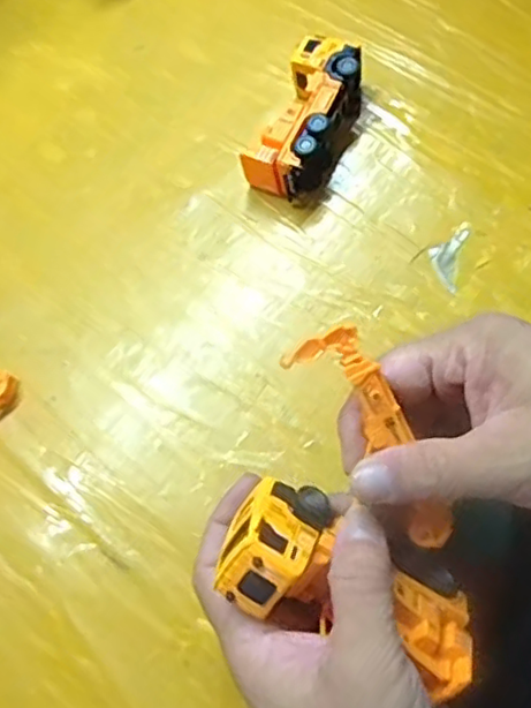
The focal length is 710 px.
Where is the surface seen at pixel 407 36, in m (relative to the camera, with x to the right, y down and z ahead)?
(0.098, -0.220, 0.480)

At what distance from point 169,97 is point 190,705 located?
1.203 feet

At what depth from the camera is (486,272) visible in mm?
407

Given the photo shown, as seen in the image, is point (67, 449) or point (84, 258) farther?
point (84, 258)

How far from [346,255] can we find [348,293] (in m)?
0.026

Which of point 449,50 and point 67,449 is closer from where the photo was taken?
point 67,449

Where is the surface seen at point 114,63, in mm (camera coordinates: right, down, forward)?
(-103, -199, 492)

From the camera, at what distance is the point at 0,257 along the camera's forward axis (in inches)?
17.80

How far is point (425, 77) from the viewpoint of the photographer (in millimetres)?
466

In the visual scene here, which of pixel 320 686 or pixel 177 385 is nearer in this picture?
pixel 320 686

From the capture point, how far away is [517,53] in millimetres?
465

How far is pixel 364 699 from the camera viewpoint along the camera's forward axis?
236 mm

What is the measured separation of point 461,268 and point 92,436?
0.232m

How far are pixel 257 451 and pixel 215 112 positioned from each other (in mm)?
230

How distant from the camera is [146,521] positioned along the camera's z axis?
14.89 inches

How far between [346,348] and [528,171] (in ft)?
0.783

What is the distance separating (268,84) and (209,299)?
0.528 ft

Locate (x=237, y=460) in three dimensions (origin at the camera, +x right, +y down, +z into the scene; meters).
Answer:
(-0.014, 0.057, 0.385)

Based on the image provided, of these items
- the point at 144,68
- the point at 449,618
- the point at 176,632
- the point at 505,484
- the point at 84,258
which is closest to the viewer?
the point at 505,484

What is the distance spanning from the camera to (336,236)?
1.385ft

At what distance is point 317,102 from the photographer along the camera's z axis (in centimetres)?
42.4

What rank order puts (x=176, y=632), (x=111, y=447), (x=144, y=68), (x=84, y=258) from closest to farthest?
(x=176, y=632), (x=111, y=447), (x=84, y=258), (x=144, y=68)

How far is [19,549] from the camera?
38.0 cm
